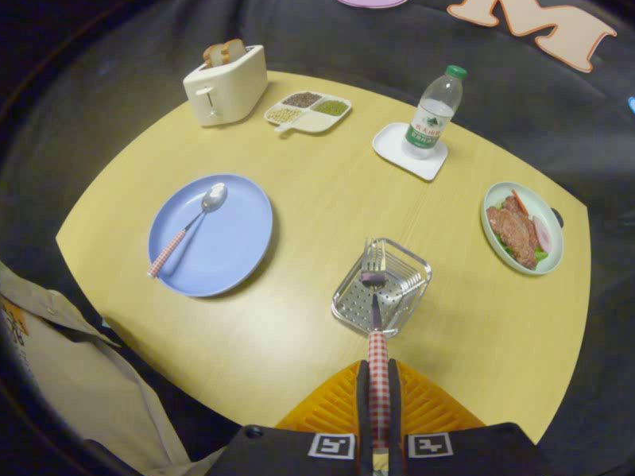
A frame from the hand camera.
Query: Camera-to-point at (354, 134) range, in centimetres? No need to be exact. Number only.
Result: 49
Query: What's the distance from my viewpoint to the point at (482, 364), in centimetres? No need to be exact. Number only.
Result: 28
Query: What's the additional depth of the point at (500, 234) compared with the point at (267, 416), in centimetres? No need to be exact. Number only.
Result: 7
